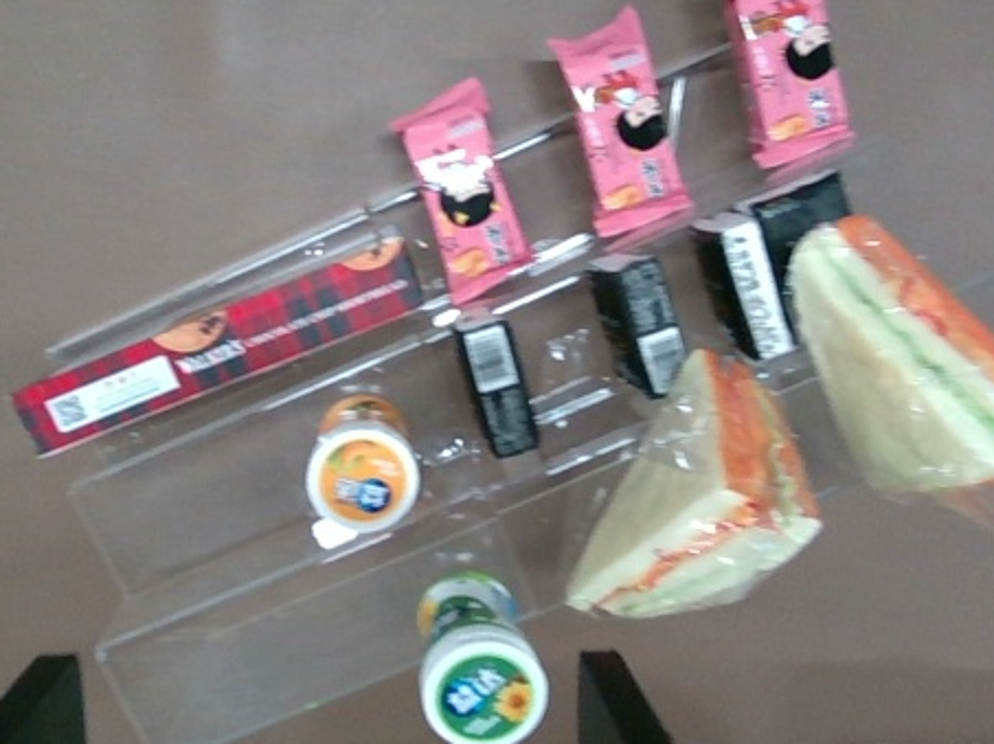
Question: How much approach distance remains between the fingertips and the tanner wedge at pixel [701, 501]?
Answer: The tanner wedge at pixel [701, 501]: 0.191 meters.

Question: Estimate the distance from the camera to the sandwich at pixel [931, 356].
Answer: Around 0.369 meters.

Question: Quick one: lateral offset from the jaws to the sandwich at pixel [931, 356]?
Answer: Roughly 0.246 meters to the right.

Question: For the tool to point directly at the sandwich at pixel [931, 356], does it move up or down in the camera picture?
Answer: The answer is up.

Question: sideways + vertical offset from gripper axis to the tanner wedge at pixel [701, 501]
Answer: It's 0.136 meters to the right and 0.025 meters down.

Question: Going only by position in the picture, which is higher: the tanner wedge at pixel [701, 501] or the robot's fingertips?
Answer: The tanner wedge at pixel [701, 501] is higher in the picture.

